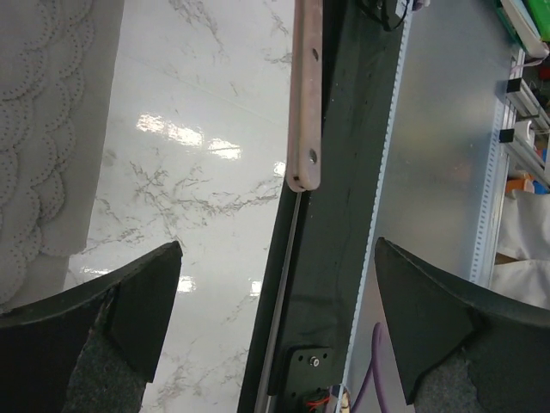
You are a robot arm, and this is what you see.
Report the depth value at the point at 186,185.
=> Somewhere near 0.287 meters.
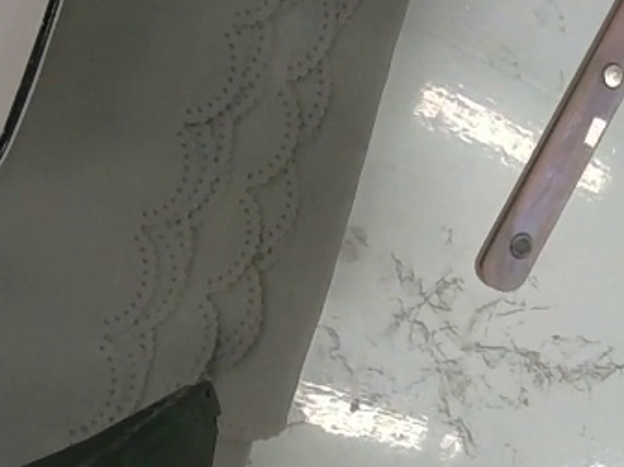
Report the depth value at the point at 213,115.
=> Somewhere near 0.238 meters.
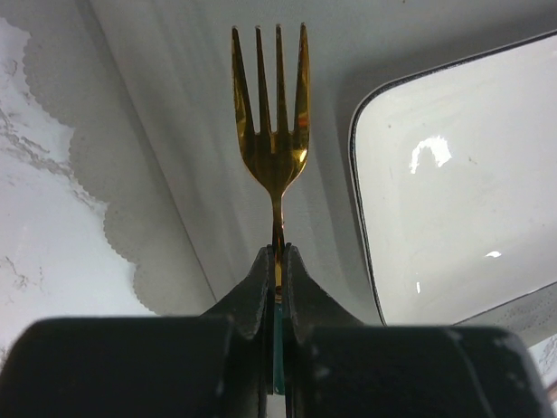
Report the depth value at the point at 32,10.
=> Somewhere near 0.139 meters.
